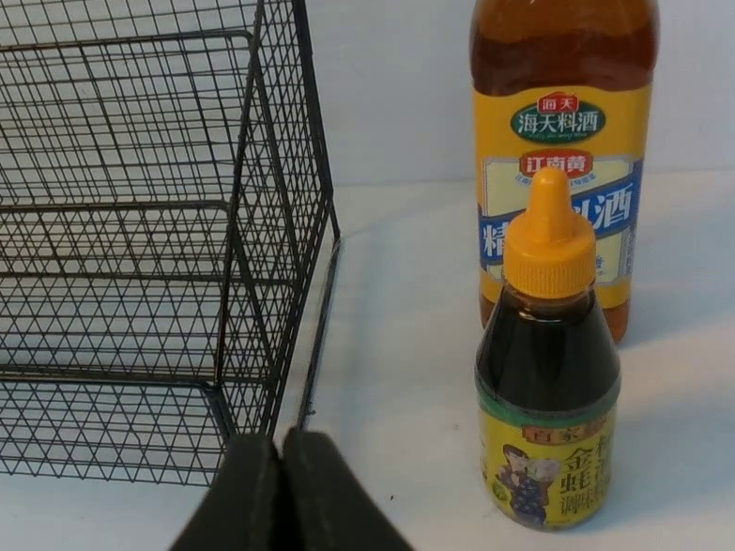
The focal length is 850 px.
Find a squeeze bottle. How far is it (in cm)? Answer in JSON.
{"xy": [548, 364], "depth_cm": 32.6}
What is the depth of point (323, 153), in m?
0.535
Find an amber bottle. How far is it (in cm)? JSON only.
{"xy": [558, 62], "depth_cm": 35.5}
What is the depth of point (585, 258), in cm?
30.2
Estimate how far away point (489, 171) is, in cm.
40.2
